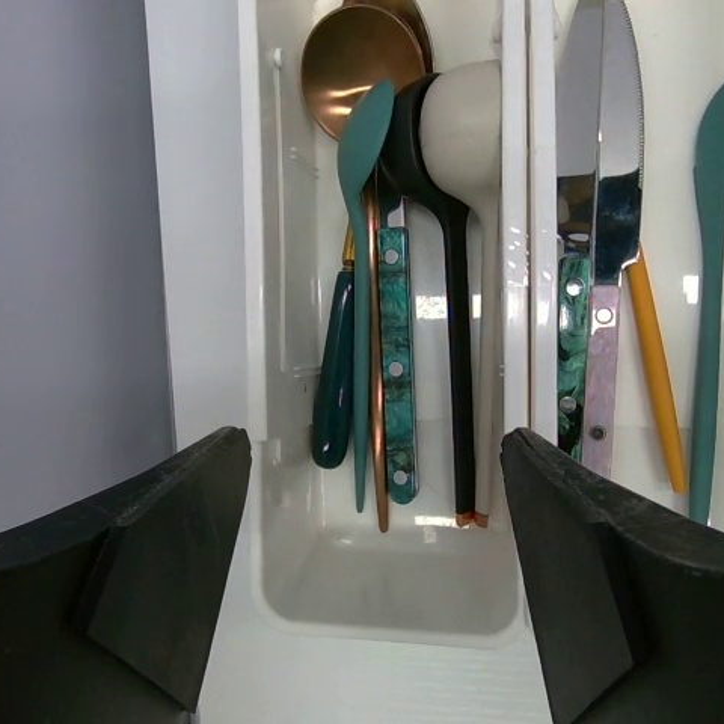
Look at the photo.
Prompt: Moving forward 9 inches along where it's aimed, does the hand stay short of the teal spoon at (x=368, y=121)? (yes/no)
Response: no

